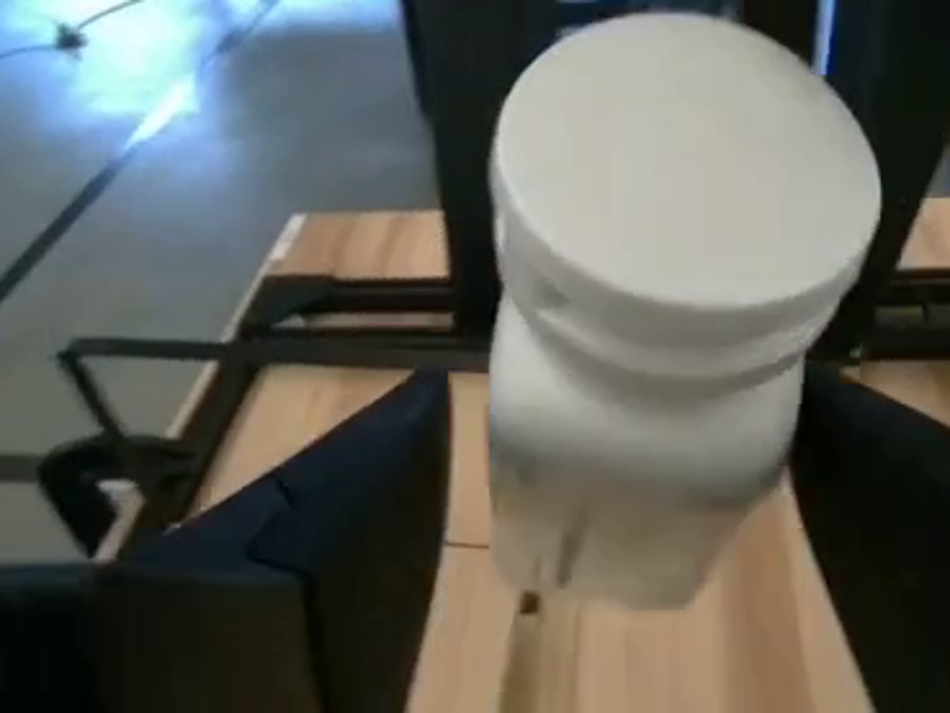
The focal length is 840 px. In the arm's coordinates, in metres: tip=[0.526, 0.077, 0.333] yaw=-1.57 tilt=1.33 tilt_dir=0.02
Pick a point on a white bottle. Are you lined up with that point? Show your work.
White bottle: at (673, 312)
Going straight down, the gripper lands at: (615, 403)
Error right in the image ≈ 0.005 m
Error up in the image ≈ -0.023 m, after correcting for the viewing angle (in raw pixels, the point is above the landing spot)
Image right, in the arm's axes = (cos(yaw), sin(yaw)) = (cos(-1.57), sin(-1.57)) = (0.001, -1.000)
Image up, in the arm's axes = (-sin(yaw), cos(yaw)) = (1.000, 0.001)
Move = error right × image right + error up × image up = 0.005 × (0.001, -1.000) + (-0.023) × (1.000, 0.001) = (-0.023, -0.005) m
New position = tip + move = (0.526, 0.077) + (-0.023, -0.005) = (0.503, 0.072) m
Distance to move = √((-0.023)² + (-0.005)²) = 0.024 m
Lined up (within 0.02 m)? 0.024 ≥ 0.02, so no
